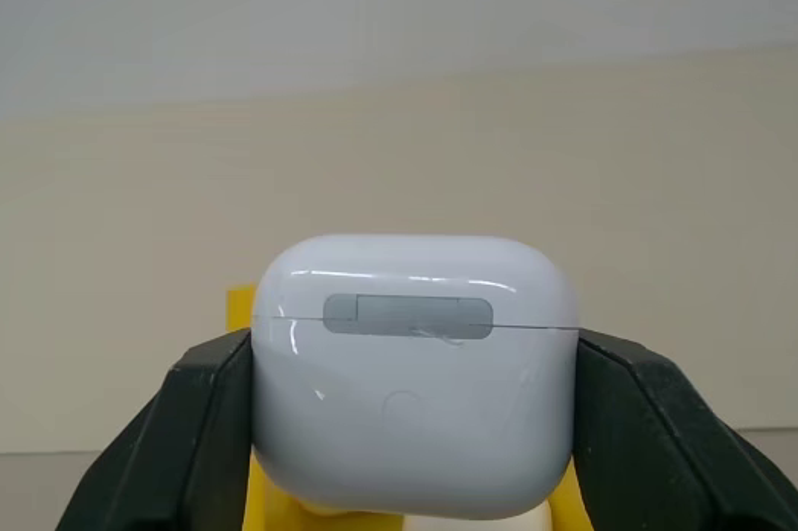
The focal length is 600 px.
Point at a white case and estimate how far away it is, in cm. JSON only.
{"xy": [413, 391], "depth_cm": 8.5}
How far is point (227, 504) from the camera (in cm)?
7.5
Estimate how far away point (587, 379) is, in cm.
8.6
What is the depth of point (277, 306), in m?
0.090
